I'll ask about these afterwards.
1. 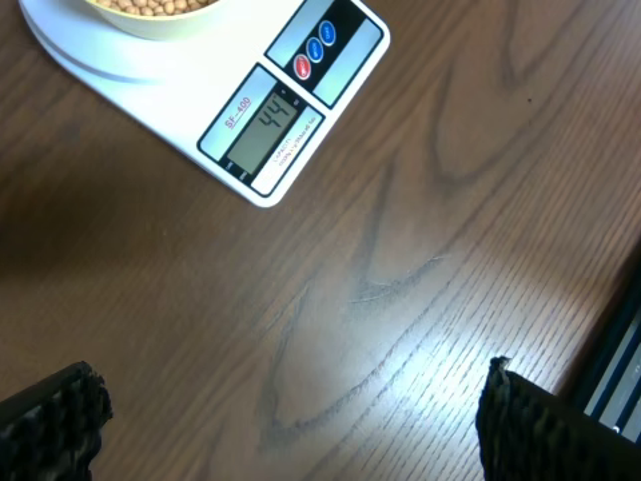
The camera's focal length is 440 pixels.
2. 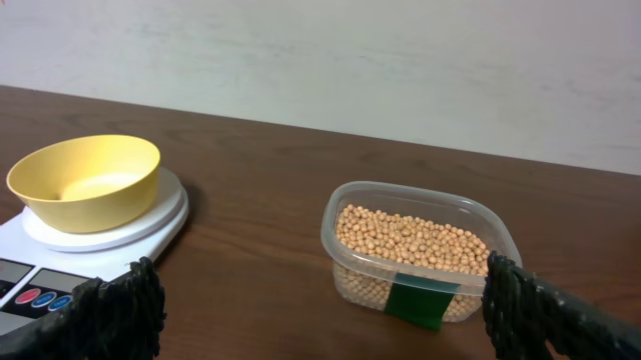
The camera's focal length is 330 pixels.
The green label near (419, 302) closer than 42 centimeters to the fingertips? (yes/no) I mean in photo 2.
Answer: Yes
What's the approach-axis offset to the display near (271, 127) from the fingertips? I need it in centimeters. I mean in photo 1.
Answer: Approximately 20.9 centimeters
